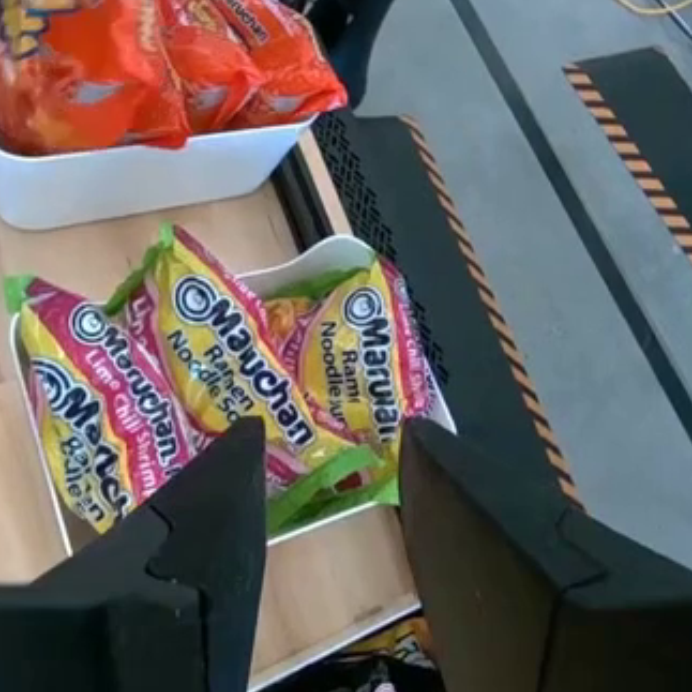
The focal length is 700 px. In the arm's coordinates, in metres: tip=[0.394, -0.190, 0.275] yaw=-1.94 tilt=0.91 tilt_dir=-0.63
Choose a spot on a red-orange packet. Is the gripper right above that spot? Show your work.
Red-orange packet: at (301, 91)
Going straight down, the gripper lands at: (113, 625)
Gap right in the image ≈ 0.058 m
Gap up in the image ≈ 0.263 m
Image right, in the arm's axes = (cos(yaw), sin(yaw)) = (cos(-1.94), sin(-1.94)) = (-0.361, -0.933)
Image up, in the arm's axes = (-sin(yaw), cos(yaw)) = (0.933, -0.361)
Move = gap right * image right + gap up * image up = 0.058 * (-0.361, -0.933) + 0.263 * (0.933, -0.361) = (0.224, -0.149) m
New position = tip + move = (0.394, -0.190) + (0.224, -0.149) = (0.618, -0.339) m
Length of the move = sqrt(0.224^2 + (-0.149)^2) = 0.269 m
Lined up (within 0.02 m)? 0.269 >= 0.02, so no
